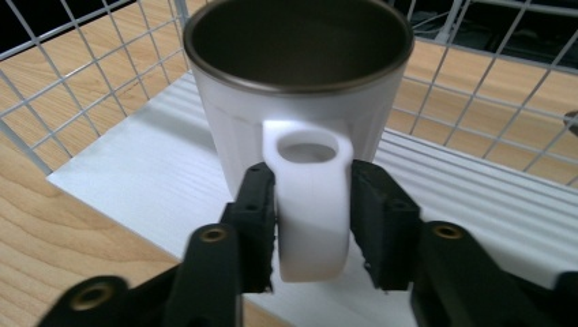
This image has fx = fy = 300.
**how long is the thing, the handle at pixel (307, 149)
(Unit: mm) Number only.**
44

**Of the mug at pixel (300, 60) and the handle at pixel (307, 149), which has the smaller depth?**
handle

**I need the width of the handle at pixel (307, 149). (Unit: mm) Number only.**
18

